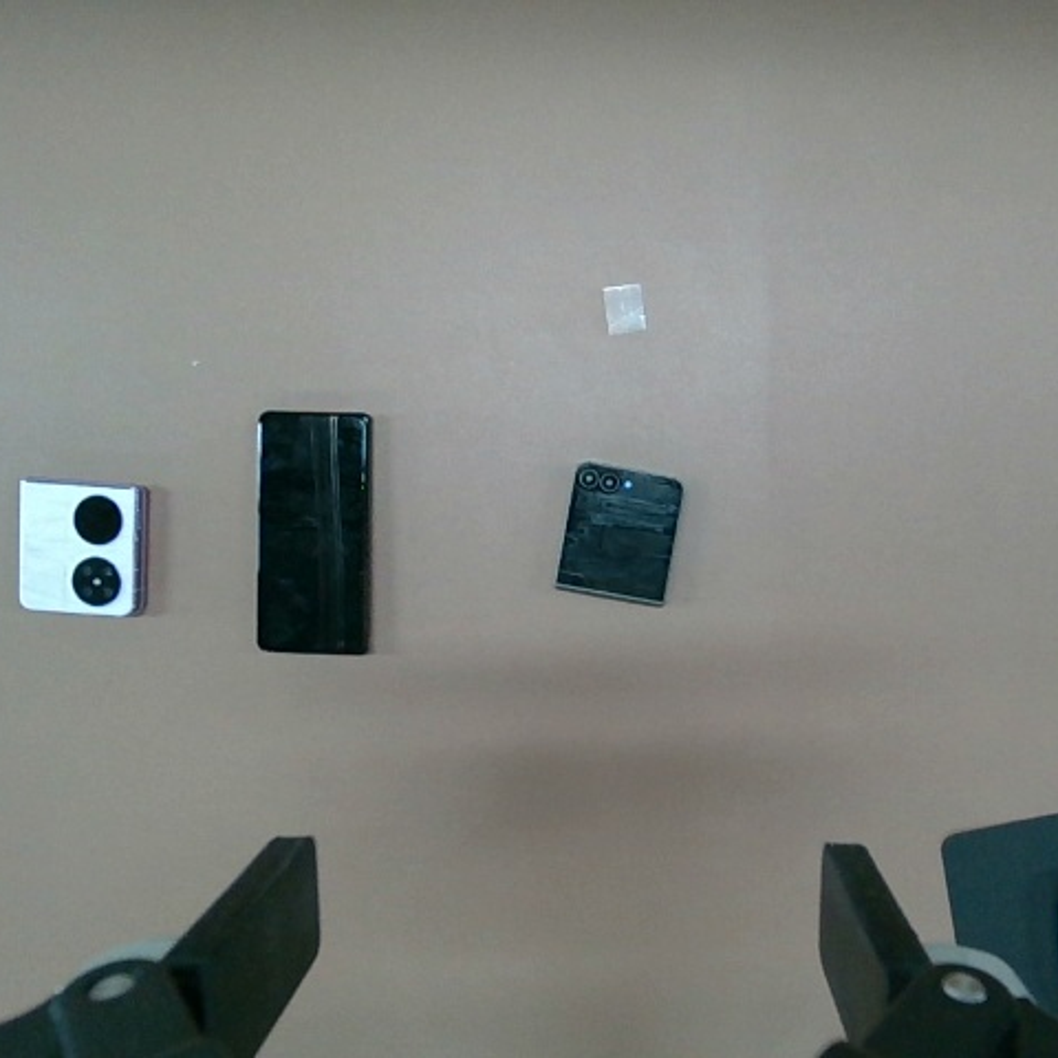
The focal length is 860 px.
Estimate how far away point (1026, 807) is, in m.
0.570
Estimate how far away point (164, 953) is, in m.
0.116
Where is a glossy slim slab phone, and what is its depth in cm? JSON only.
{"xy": [314, 452], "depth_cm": 54.3}
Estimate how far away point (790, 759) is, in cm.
56.8
